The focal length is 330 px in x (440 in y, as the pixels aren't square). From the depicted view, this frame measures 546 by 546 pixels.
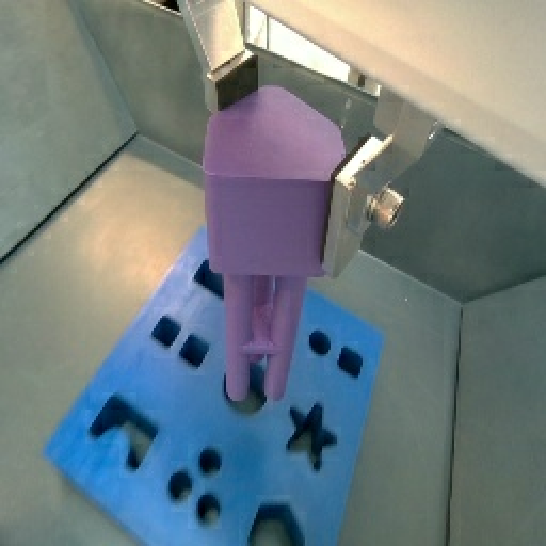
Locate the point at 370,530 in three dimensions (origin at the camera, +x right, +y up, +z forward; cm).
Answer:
(9.5, -17.8, 30.4)

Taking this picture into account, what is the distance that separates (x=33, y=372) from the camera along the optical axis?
342 mm

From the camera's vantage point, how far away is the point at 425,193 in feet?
1.34

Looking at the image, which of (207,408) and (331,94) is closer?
(207,408)

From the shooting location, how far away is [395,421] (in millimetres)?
359

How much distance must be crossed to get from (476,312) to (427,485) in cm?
18.4

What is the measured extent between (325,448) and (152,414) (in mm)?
151

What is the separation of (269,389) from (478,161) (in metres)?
0.32

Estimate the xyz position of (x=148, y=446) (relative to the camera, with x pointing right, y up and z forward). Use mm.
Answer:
(-109, -120, 303)

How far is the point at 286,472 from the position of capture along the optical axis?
27.4 centimetres

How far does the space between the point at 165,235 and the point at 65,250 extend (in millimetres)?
125

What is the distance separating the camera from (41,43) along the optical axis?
1.512ft

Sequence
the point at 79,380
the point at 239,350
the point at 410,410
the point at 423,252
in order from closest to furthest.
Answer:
1. the point at 239,350
2. the point at 79,380
3. the point at 410,410
4. the point at 423,252

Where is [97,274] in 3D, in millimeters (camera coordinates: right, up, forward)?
(-211, -1, 411)

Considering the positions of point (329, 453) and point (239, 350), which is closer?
point (239, 350)

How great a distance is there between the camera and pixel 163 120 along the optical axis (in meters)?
0.53

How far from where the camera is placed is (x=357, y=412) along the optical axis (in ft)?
1.00

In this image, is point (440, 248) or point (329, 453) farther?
point (440, 248)

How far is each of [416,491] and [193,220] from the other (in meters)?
0.36

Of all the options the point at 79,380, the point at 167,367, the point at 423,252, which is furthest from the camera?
the point at 423,252

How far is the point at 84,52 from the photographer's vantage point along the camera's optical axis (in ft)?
1.66

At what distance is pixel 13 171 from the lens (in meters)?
0.42

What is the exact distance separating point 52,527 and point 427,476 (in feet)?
1.14
